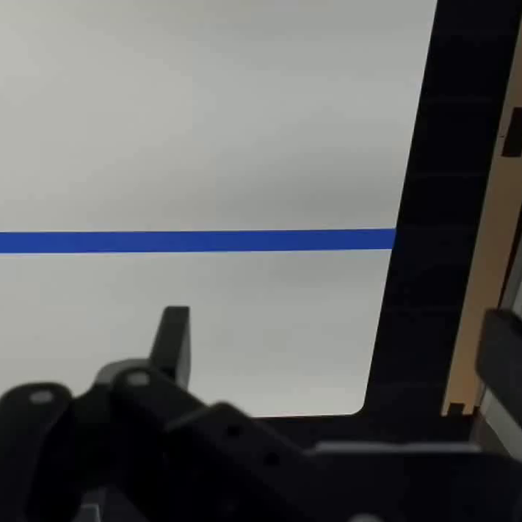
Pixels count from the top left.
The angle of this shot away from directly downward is 29 deg.
